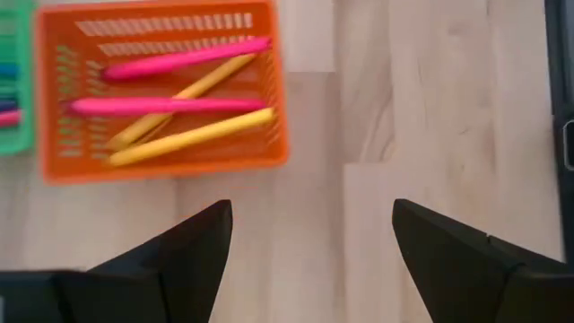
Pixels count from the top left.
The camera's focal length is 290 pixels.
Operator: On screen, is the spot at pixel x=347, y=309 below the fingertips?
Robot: Yes.
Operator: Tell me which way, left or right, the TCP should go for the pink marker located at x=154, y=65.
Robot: I'd say left.
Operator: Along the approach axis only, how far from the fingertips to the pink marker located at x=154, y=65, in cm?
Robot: Estimated 13 cm.
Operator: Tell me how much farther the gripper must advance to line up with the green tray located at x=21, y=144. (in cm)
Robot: About 8 cm, forward only.
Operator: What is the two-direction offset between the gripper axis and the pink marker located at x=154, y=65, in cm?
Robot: It's 11 cm left and 5 cm up.
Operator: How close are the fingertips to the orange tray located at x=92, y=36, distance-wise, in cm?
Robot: Around 21 cm, I'd say.
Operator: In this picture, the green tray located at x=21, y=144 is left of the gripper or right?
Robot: From what I can see, left.
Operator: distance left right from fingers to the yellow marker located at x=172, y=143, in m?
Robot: 0.09 m left, more or less.
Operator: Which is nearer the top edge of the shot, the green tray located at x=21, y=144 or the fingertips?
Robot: The green tray located at x=21, y=144 is closer to the top edge than the fingertips.
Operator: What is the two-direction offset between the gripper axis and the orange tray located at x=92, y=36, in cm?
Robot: The gripper should go 15 cm left and 7 cm up.
